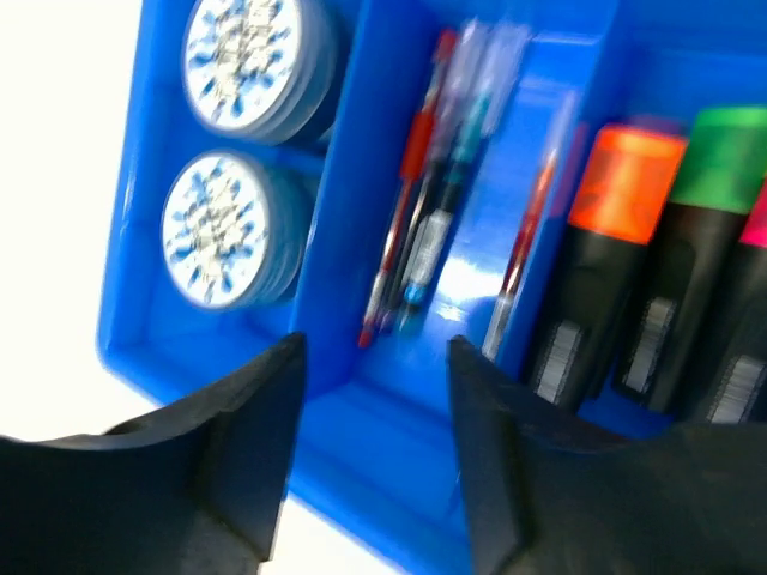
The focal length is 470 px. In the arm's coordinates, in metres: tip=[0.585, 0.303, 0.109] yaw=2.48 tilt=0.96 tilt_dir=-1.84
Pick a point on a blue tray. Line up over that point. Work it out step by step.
Blue tray: pixel (374, 467)
Where the gripper would land: (461, 324)
Gap right in the image ≈ -0.015 m
Gap up in the image ≈ -0.051 m
Image right, in the arm's axes = (cos(yaw), sin(yaw)) = (cos(2.48), sin(2.48)) = (-0.789, 0.614)
Image up, in the arm's axes = (-sin(yaw), cos(yaw)) = (-0.614, -0.789)
Move = gap right × image right + gap up × image up = -0.015 × (-0.789, 0.614) + (-0.051) × (-0.614, -0.789) = (0.043, 0.031) m
Target = tip + move = (0.585, 0.303) + (0.043, 0.031) = (0.628, 0.334) m
Distance to move = √(0.043² + 0.031²) = 0.053 m
Lined up already (within 0.02 m)? 0.053 ≥ 0.02, so no
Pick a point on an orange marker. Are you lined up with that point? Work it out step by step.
Orange marker: pixel (632, 167)
Where the gripper would land: (461, 324)
Gap right in the image ≈ 0.071 m
Gap up in the image ≈ 0.057 m
Image right, in the arm's axes = (cos(yaw), sin(yaw)) = (cos(2.48), sin(2.48)) = (-0.789, 0.614)
Image up, in the arm's axes = (-sin(yaw), cos(yaw)) = (-0.614, -0.789)
Move = gap right × image right + gap up × image up = 0.071 × (-0.789, 0.614) + 0.057 × (-0.614, -0.789) = (-0.091, -0.001) m
Target = tip + move = (0.585, 0.303) + (-0.091, -0.001) = (0.494, 0.302) m
Distance to move = √((-0.091)² + (-0.001)²) = 0.091 m
Lined up (within 0.02 m)? 0.091 ≥ 0.02, so no
